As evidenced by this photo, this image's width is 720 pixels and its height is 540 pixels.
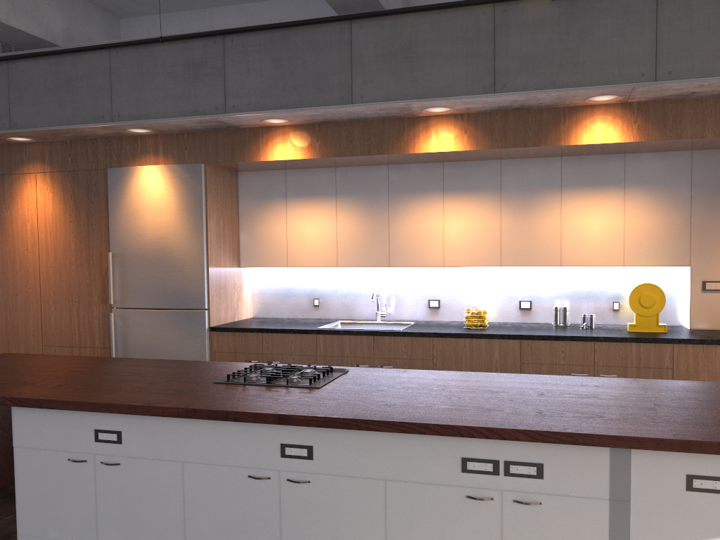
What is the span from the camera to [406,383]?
3394 mm

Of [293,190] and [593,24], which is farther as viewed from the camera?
[293,190]

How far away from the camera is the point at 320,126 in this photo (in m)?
5.01

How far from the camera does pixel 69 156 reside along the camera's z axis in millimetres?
5648

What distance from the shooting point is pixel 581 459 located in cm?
257

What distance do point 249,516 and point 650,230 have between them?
12.1 feet

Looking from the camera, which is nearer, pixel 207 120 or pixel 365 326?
pixel 207 120

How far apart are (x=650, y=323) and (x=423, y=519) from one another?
2.82m

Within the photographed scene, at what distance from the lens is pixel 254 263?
19.1 feet

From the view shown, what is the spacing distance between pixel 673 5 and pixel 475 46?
4.04 feet

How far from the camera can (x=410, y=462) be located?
109 inches

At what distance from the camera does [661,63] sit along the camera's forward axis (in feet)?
12.7

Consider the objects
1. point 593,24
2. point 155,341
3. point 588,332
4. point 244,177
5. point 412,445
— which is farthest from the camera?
point 244,177

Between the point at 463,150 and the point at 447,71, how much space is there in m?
0.68

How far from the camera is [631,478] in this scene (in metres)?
2.53

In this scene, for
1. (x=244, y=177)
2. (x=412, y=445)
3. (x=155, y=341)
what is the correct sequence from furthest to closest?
(x=244, y=177) > (x=155, y=341) > (x=412, y=445)

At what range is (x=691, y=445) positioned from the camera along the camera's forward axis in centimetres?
235

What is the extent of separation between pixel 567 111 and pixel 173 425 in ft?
11.1

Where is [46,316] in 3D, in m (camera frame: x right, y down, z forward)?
(-3.17, 0.30, 5.81)

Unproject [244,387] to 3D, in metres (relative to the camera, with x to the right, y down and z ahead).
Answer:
(-0.76, 0.56, 3.33)

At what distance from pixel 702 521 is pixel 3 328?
6045mm

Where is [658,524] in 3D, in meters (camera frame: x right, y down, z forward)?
(1.10, 0.97, 2.51)

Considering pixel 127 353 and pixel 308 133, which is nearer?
pixel 308 133
